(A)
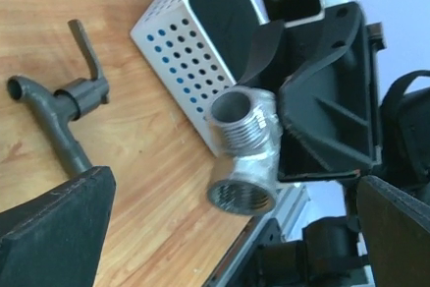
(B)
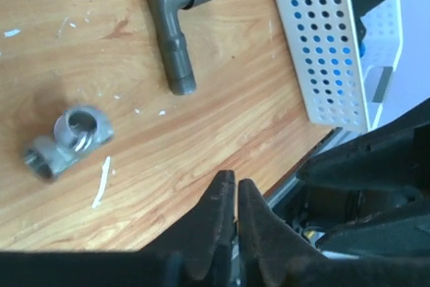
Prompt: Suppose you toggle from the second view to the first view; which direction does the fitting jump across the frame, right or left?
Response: Right.

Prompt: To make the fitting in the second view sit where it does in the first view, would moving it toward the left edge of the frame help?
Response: No.

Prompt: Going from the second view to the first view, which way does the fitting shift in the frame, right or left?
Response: Right.

